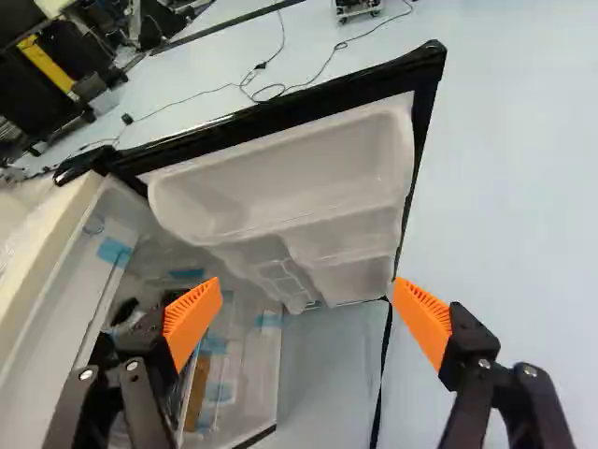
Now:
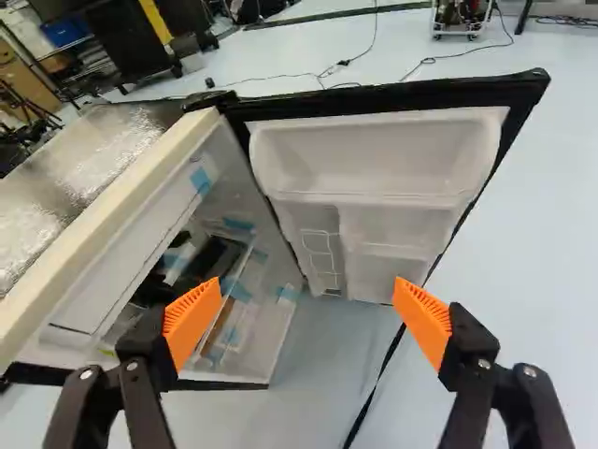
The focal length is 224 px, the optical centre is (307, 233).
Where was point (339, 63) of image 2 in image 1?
[256, 67]
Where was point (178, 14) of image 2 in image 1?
[73, 56]
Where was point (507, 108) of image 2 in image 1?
[412, 93]
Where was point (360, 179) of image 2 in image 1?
[292, 199]
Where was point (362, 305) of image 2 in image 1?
[345, 307]
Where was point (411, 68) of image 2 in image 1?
[327, 58]
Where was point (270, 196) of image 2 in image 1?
[201, 245]
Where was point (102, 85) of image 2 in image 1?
[10, 153]
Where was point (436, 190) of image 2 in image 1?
[372, 190]
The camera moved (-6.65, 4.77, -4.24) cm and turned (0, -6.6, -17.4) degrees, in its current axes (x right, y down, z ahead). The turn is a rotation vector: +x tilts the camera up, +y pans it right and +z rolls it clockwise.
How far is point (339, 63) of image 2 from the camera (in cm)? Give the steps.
Same point in image 1: (256, 67)
Lens distortion: small
With the camera's turn undone = (256, 67) rotated by (0, 6.6, 17.4) degrees = (333, 64)
Shift in x = 333 - 339 = -6 px, too small to triangulate
Depth by eye ≈ 249.6 cm
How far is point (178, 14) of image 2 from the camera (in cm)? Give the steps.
Same point in image 1: (73, 56)
Lens distortion: too large to triangulate
Depth by eye ≈ 324.3 cm
